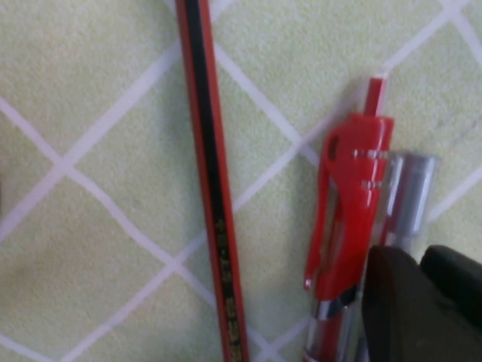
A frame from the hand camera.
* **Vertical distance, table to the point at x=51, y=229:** 0.0 cm.
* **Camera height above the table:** 11.7 cm.
